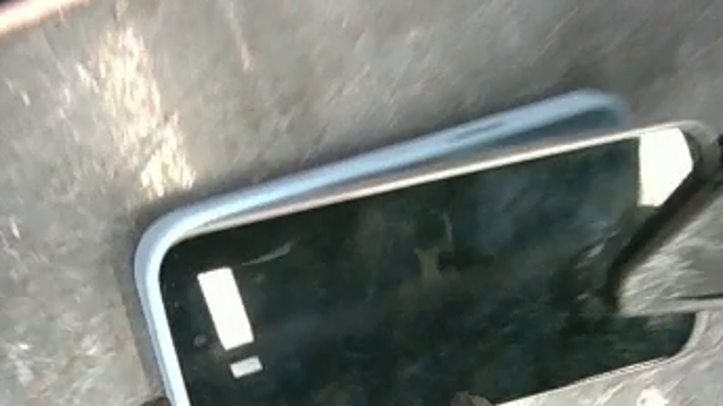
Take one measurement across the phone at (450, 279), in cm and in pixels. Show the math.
Actual size ≈ 13.6 cm
Edge pixels: (161, 360), (635, 228)
Size in the image = √((635 − 161)² + (360 − 228)²) = 492 px
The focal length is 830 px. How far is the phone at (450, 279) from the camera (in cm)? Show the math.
Depth = focal length × actual size ÷ size in the image = 830 × 13.6 ÷ 492 = 22.9 cm
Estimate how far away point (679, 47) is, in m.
0.266
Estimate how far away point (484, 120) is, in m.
0.236
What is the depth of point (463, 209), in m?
0.220
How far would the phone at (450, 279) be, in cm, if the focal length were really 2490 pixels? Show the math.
Depth = focal length × actual size ÷ size in the image = 2490 × 13.6 ÷ 492 = 68.8 cm
